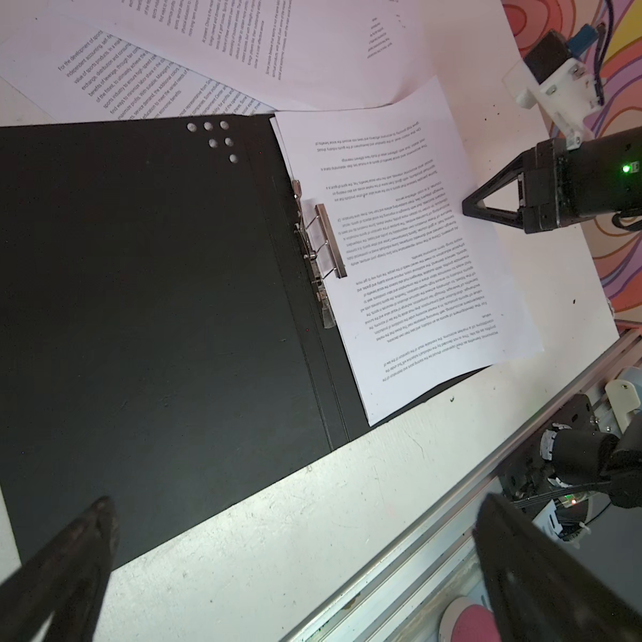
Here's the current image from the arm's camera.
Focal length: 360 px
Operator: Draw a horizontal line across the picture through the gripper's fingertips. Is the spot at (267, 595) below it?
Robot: Yes.
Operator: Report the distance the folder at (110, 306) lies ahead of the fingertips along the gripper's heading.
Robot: 18.9 cm.
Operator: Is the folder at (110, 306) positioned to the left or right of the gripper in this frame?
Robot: Left.
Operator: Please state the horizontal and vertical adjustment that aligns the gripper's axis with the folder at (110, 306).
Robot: Left: 13.6 cm, then down: 2.9 cm.
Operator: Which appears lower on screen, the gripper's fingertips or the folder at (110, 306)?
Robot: The gripper's fingertips.
